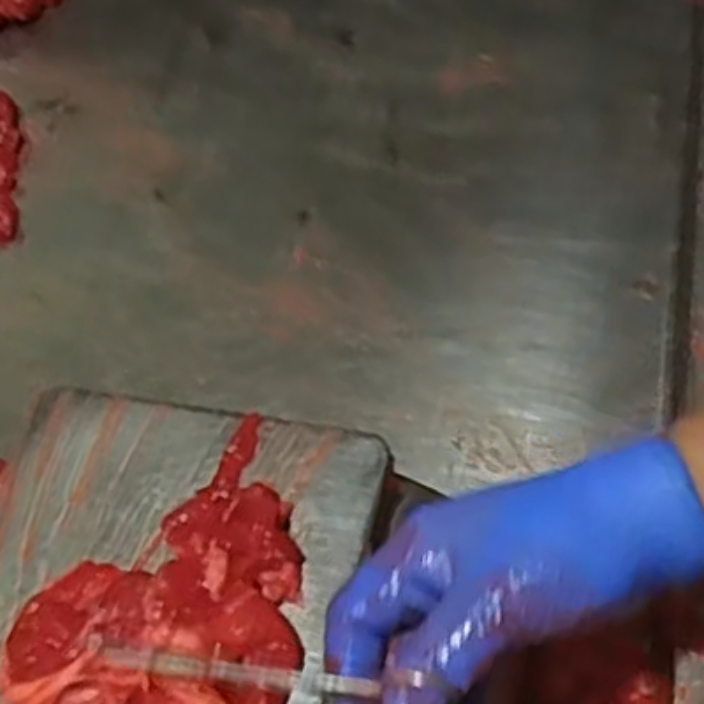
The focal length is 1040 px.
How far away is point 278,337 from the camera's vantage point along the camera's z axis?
27.63 inches

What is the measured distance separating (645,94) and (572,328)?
0.20 meters

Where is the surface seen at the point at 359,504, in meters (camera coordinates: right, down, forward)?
(0.004, 0.071, 0.481)

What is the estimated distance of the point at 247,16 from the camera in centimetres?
87.0

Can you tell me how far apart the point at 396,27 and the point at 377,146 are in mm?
117

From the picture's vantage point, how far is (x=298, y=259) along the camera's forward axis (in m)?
0.73

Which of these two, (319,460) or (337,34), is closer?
(319,460)

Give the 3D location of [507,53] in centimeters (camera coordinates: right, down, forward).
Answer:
(11.7, -21.9, 79.8)

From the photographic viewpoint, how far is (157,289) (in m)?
0.74

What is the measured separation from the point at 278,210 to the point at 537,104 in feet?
0.66

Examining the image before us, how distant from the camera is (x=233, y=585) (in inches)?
17.48

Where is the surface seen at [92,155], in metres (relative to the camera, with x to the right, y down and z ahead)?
(-0.194, -0.145, 0.824)

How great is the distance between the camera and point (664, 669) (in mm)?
529

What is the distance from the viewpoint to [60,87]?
86.0cm

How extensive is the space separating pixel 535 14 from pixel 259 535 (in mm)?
526

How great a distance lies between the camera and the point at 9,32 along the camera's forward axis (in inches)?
35.51

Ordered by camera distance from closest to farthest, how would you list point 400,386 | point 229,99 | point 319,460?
point 319,460, point 400,386, point 229,99

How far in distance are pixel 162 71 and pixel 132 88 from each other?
0.03m

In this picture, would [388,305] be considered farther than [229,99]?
No

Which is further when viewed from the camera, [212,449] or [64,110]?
[64,110]

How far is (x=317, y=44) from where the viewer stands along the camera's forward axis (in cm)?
84.0

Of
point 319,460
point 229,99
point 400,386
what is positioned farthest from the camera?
point 229,99

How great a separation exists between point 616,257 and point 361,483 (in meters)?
0.30
